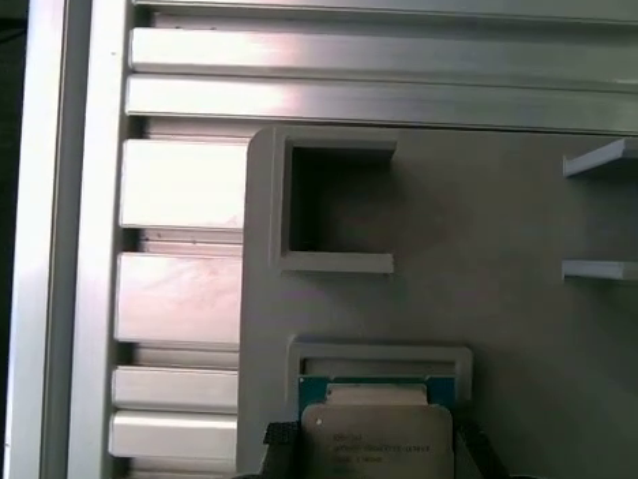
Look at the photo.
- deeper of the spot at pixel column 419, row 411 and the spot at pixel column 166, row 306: the spot at pixel column 166, row 306
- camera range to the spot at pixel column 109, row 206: 0.194 meters
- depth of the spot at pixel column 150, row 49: 0.194 meters
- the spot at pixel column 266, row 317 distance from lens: 0.183 meters
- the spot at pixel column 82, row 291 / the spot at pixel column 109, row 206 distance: 0.031 meters
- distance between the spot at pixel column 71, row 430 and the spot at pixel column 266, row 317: 0.081 meters
